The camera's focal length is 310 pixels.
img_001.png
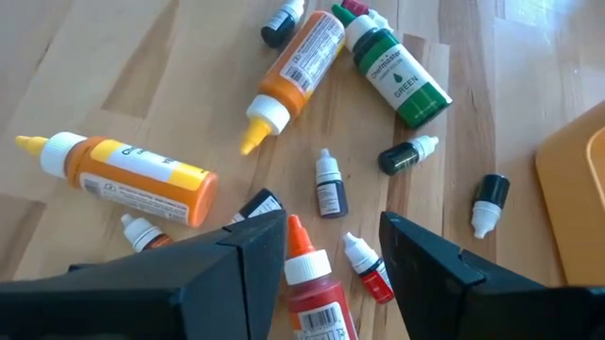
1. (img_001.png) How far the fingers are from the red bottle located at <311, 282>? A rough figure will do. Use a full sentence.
Distance from the claw tips to the red bottle located at <311, 282> is estimated at 8cm.
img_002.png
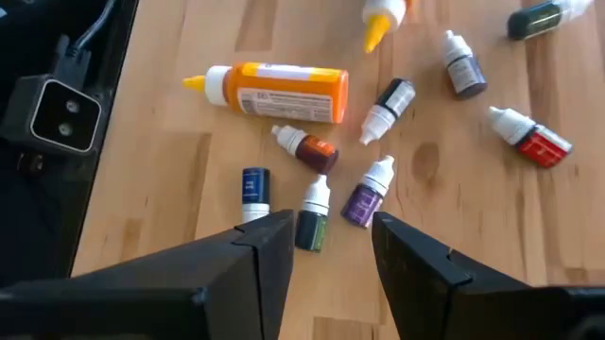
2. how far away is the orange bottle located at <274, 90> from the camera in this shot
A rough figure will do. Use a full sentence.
In this image, the depth of the orange bottle located at <274, 90> is roughly 20cm.
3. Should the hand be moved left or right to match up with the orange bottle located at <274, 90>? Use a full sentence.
To reach the orange bottle located at <274, 90>, the hand has to go left.
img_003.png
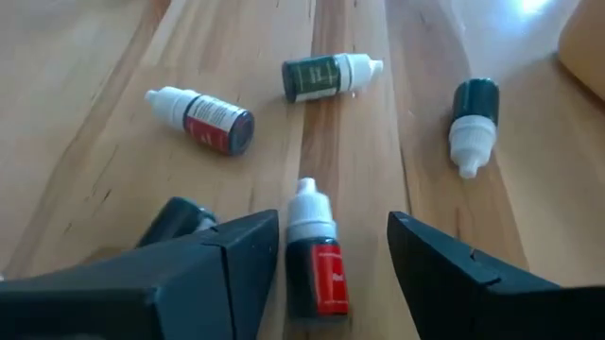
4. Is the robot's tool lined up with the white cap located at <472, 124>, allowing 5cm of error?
no
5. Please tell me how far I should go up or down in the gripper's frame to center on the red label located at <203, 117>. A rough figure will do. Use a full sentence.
Seen from the wrist camera, the red label located at <203, 117> sits off the gripper axis vertically, at 3cm up.
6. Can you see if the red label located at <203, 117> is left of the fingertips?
yes
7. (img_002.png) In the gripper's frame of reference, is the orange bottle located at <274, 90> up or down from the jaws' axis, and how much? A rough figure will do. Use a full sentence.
Looking through the wrist camera, the vertical separation between the gripper's forward line and the orange bottle located at <274, 90> is 4cm up.
